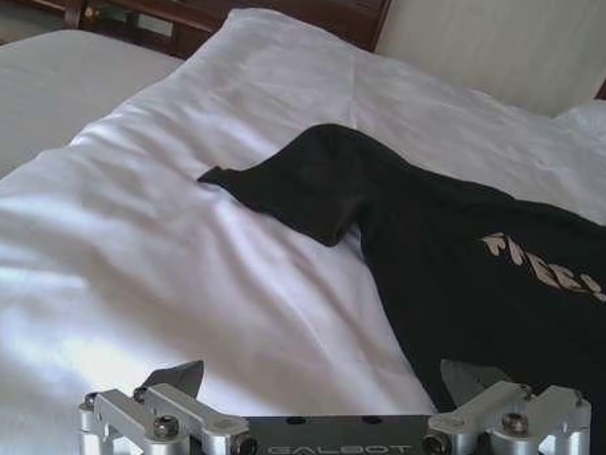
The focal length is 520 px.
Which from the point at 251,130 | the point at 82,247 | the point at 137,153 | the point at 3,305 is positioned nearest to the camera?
the point at 3,305

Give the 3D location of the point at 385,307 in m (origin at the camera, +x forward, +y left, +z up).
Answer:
(0.400, -0.063, -0.061)

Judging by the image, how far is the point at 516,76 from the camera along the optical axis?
3534mm

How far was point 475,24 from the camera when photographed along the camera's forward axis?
340.8cm

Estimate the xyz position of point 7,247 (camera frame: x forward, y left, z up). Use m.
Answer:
(0.330, 0.190, -0.013)

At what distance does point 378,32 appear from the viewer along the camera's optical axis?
9.922 feet

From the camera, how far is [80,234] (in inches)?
14.48

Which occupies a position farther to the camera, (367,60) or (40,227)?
(367,60)

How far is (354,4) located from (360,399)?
2.963 meters

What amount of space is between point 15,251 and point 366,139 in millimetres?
421

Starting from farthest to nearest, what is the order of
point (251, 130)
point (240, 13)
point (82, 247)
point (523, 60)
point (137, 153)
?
1. point (523, 60)
2. point (240, 13)
3. point (251, 130)
4. point (137, 153)
5. point (82, 247)

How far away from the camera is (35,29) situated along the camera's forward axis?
3007mm

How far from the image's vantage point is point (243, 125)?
646 mm

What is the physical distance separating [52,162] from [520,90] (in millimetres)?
3653

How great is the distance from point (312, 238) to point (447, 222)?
19.2 cm

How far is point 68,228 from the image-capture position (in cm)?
36.9

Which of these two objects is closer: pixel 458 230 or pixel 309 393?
pixel 309 393

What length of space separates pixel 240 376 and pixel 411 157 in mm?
525

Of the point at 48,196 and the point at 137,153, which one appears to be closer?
the point at 48,196

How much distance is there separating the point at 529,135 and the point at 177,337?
42.05 inches

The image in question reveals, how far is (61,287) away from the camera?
303 millimetres

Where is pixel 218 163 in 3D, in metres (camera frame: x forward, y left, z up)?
(0.544, 0.088, 0.065)

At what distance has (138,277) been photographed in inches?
13.60
